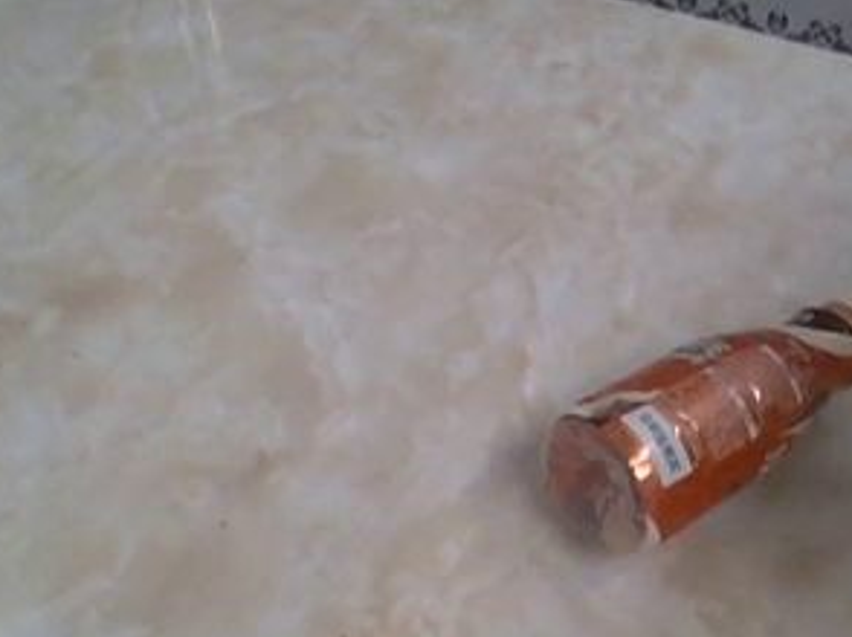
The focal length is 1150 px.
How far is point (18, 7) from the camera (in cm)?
67.5
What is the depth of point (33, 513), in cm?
44.0
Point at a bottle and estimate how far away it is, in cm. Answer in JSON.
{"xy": [673, 438], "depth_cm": 38.7}
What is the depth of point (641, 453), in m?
0.383
